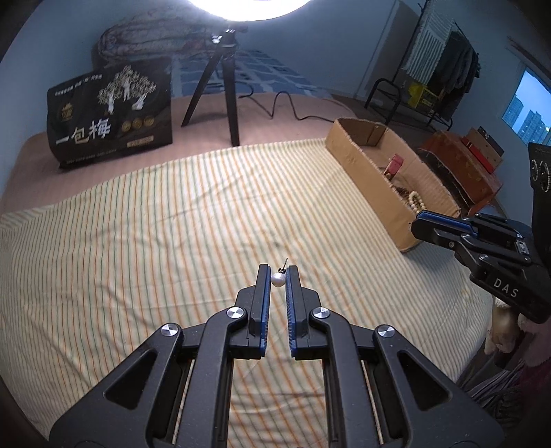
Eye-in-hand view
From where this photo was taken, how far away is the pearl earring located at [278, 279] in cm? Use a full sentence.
The pearl earring located at [278, 279] lies at roughly 11.5 centimeters from the camera.
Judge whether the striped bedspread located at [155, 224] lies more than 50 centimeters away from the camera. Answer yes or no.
No.
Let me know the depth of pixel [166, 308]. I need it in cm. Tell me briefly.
The camera's distance to pixel [166, 308] comes out to 16.8 centimeters.
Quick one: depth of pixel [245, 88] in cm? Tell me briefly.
The photo places pixel [245, 88] at a depth of 56.6 centimeters.
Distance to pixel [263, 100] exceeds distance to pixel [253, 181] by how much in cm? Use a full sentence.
Seen from the camera, pixel [263, 100] lies further off than pixel [253, 181] by about 19.3 centimeters.
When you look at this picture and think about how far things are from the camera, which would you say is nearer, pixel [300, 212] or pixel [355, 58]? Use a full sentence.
In the comparison between pixel [300, 212] and pixel [355, 58], the closer to the camera is pixel [300, 212].
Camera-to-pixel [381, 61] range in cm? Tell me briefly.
The z-distance from the camera to pixel [381, 61] is 153.2 centimeters.
